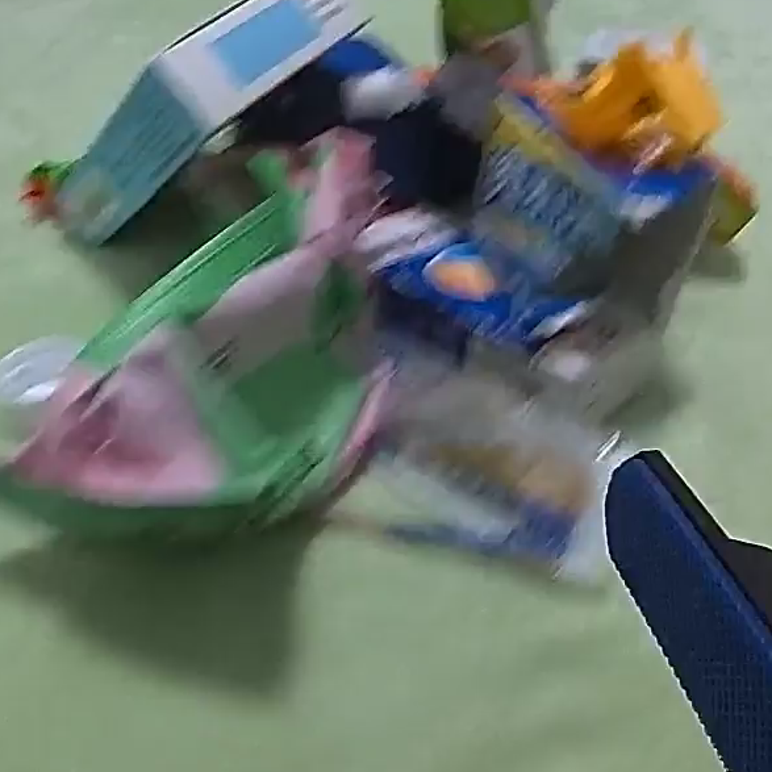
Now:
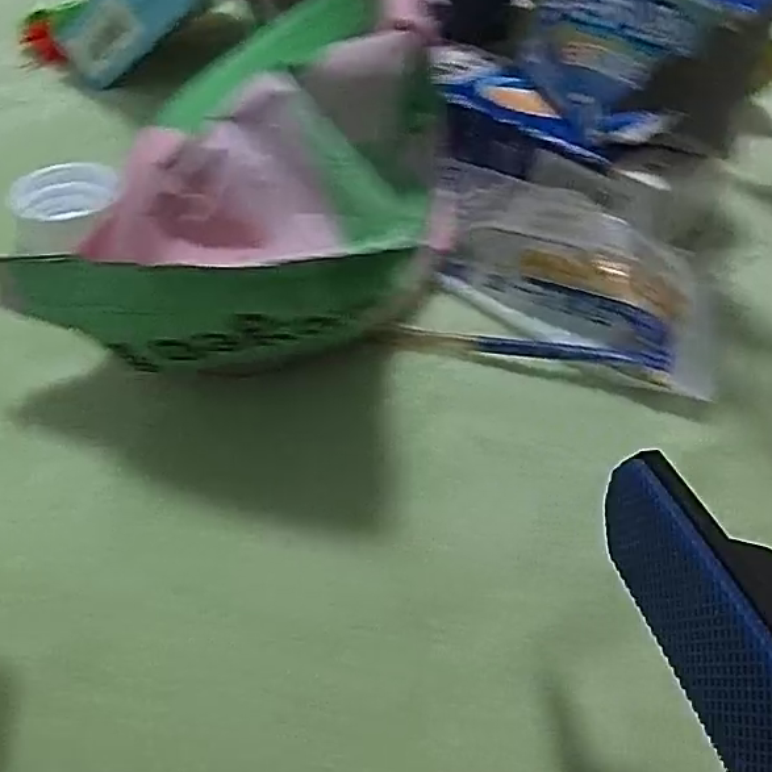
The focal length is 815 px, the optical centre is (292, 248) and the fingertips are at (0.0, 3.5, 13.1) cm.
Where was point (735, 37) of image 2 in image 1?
[646, 229]
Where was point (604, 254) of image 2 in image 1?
[511, 446]
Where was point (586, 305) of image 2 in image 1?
[491, 494]
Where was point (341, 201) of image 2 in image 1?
[218, 445]
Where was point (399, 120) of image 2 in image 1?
[320, 325]
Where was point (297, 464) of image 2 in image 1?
[213, 637]
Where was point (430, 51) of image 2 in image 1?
[362, 245]
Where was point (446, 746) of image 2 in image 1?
out of view
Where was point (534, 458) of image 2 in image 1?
[424, 638]
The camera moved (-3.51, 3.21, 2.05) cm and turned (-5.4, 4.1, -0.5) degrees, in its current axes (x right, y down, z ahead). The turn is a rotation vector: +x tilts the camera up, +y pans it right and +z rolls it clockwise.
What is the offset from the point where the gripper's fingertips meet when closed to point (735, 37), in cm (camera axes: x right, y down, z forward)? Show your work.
Same point in image 1: (646, 229)
Lens distortion: too large to triangulate
Depth ≈ 18.9 cm
Right of the camera ≈ 11.8 cm
Down from the camera ≈ -5.6 cm
Offset = (right, down, depth) - fingertips = (11.8, -5.6, 18.9) - (0.0, 3.5, 13.1) = (11.8, -9.1, 5.8) cm
Between the fingers? no
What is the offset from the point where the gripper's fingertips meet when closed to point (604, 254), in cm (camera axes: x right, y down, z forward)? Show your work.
Same point in image 1: (511, 446)
Lens distortion: noticeable, but triangulation still works here
Corrected for the turn = (511, 446) rotated by (5.4, -4.1, 0.5) degrees = (445, 365)
Parallax in x = 445 - 604 = -159 px
Pixels from centre = 445 - 292 = 153 px
Depth = (focal length × move right - pixels from centre × move ahead) / parallax = (815 × (-3.51) - 153 × 2.05) / (-159) = (-2860.65 - 313.65) / (-159) = -3174.3 / (-159) = 20.0 cm
Right of the camera ≈ 8.0 cm
Down from the camera ≈ 0.2 cm
Offset = (right, down, depth) - fingertips = (8.0, 0.2, 20.0) - (0.0, 3.5, 13.1) = (8.0, -3.3, 6.9) cm
Between the fingers? no
